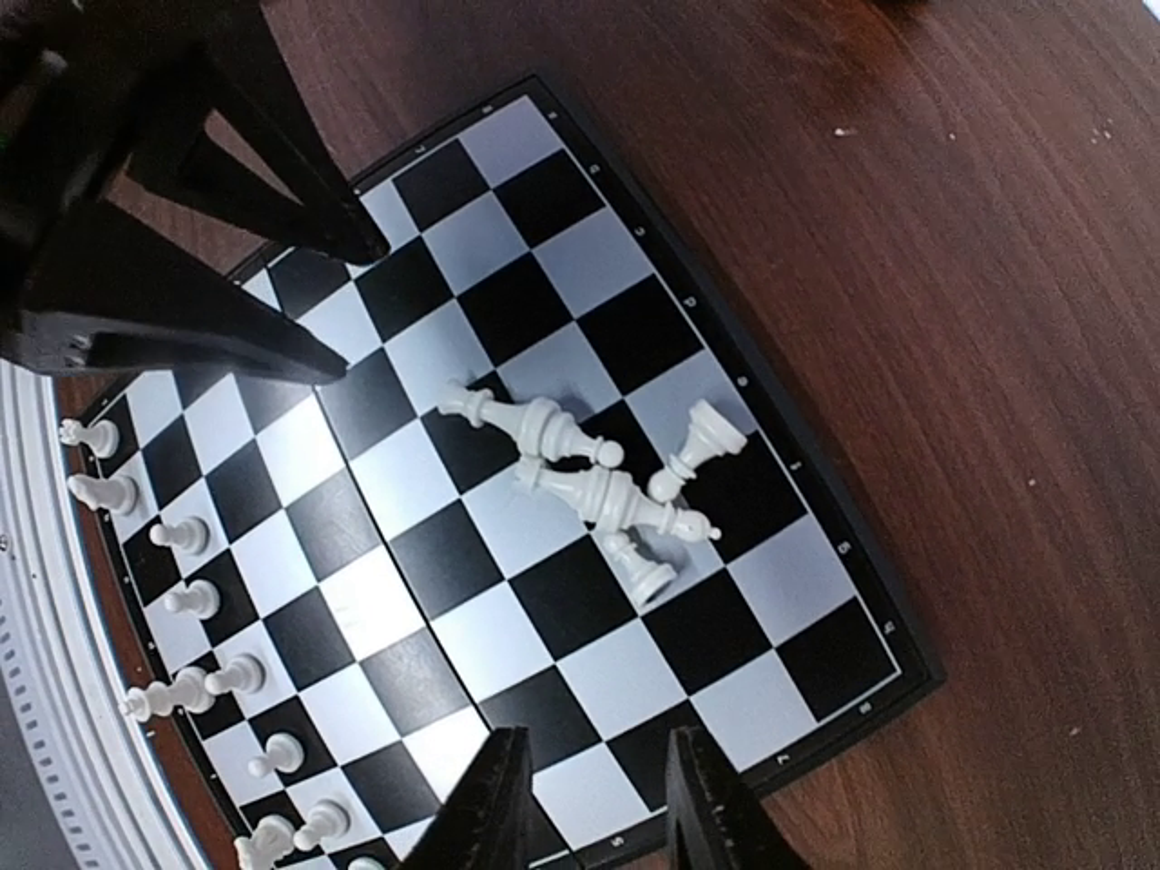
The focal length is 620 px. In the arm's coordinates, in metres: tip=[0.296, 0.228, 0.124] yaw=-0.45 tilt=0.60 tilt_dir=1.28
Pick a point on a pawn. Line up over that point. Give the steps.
Pawn: at (187, 535)
Going straight down, the gripper lands at: (633, 656)
Gap right in the picture: about -0.174 m
Gap up in the picture: about 0.036 m
Picture right, in the arm's axes = (cos(yaw), sin(yaw)) = (cos(-0.45), sin(-0.45)) = (0.900, -0.435)
Picture up, in the arm's axes = (-sin(yaw), cos(yaw)) = (0.435, 0.900)
Move = gap right * picture right + gap up * picture up = -0.174 * (0.900, -0.435) + 0.036 * (0.435, 0.900) = (-0.141, 0.108) m
Target = tip + move = (0.296, 0.228) + (-0.141, 0.108) = (0.155, 0.336) m
Length of the move = sqrt((-0.141)^2 + 0.108^2) = 0.178 m
Lined up before the move (within 0.02 m)? 0.178 >= 0.02, so no
